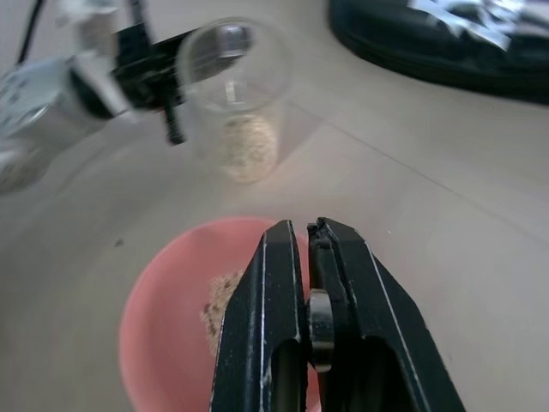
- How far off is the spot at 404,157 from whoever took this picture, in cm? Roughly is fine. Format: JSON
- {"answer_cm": 30}
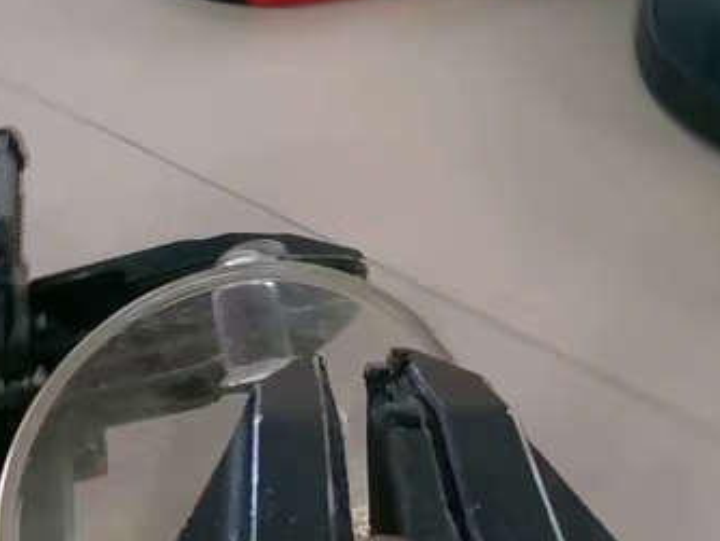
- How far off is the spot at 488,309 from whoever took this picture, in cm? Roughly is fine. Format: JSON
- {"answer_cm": 26}
